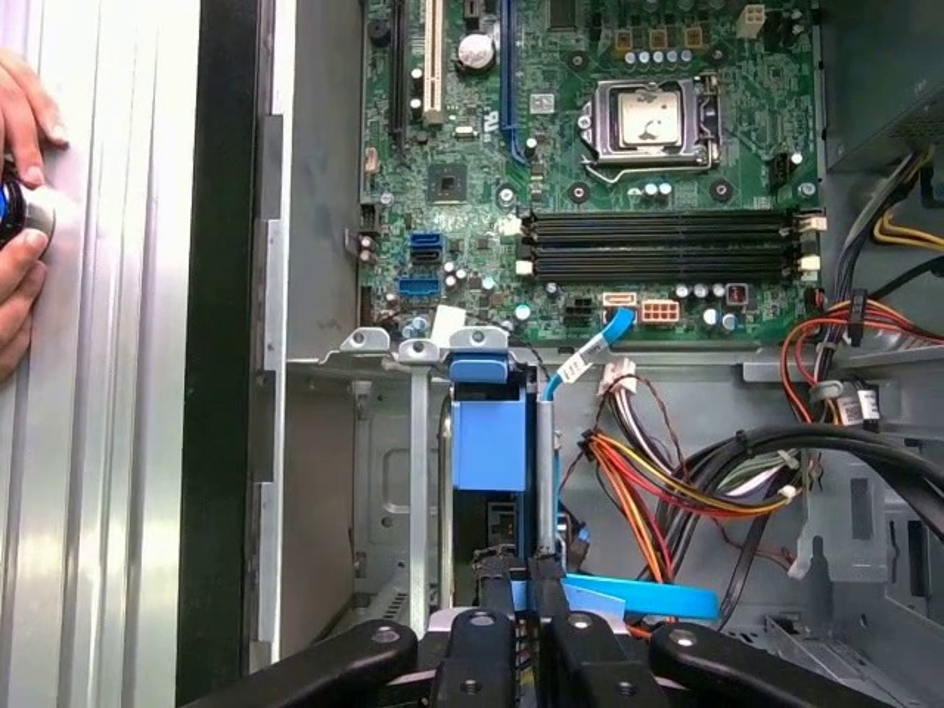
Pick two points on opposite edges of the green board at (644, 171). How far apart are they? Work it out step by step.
Physical span: about 24.4 cm
Edge pixels: (365, 171), (816, 171)
Span in pixels = 816 - 365 = 451 px
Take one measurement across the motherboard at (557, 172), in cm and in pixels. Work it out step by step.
Physical span: about 24.7 cm
Edge pixels: (362, 172), (817, 172)
Span in pixels = 817 - 362 = 455 px
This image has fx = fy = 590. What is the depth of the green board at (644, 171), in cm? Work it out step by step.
Distance = focal length * physical span / span in pixels = 590 * 24.4 / 451 = 31.9 cm
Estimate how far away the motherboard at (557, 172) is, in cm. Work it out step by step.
Distance = focal length * physical span / span in pixels = 590 * 24.7 / 455 = 32.0 cm
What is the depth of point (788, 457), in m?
0.29
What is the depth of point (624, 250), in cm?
30.9
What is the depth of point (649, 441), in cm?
28.6
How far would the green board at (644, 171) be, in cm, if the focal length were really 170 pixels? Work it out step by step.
Distance = focal length * physical span / span in pixels = 170 * 24.4 / 451 = 9.2 cm
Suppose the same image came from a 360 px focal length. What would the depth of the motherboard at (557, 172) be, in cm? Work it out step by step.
Distance = focal length * physical span / span in pixels = 360 * 24.7 / 455 = 19.5 cm
